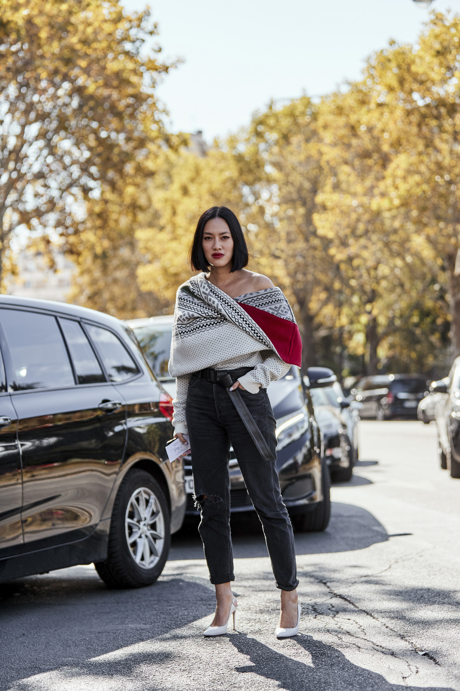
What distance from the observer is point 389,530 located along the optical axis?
7562 mm

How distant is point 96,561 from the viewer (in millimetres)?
5152

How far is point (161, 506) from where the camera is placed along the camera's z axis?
18.8ft

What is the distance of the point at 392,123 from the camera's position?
24297mm

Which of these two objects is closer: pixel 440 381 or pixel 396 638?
pixel 396 638

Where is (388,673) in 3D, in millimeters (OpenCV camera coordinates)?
(618, 1278, 3521)

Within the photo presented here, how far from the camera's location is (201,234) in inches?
166

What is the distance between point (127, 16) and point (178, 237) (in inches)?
844

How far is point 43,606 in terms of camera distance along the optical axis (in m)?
5.07

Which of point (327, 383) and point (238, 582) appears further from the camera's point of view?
point (327, 383)

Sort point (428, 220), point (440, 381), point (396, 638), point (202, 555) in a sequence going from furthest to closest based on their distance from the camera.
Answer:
point (428, 220) → point (440, 381) → point (202, 555) → point (396, 638)

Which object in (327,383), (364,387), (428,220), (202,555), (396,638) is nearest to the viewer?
(396,638)

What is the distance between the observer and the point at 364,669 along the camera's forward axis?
142 inches

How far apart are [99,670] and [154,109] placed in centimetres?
1736

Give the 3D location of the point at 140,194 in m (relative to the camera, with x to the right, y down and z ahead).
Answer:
(-4.49, -7.55, 45.25)

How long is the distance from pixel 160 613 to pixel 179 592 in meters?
0.61

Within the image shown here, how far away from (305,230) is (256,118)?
5301mm

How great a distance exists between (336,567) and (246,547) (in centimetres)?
128

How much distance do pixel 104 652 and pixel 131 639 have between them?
23 cm

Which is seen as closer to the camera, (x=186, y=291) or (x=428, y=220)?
(x=186, y=291)

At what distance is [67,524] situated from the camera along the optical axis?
4.88 m

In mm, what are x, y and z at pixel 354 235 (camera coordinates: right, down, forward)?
(4397, -3908, 31984)

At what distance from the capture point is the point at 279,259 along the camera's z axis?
117ft
